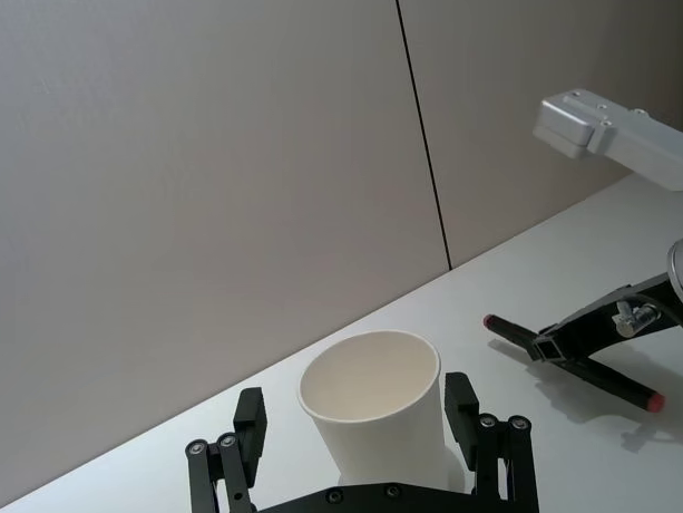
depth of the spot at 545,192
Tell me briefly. The estimated depth of the spot at 545,192 from the camera is 0.698 metres.
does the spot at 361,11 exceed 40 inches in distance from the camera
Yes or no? No.
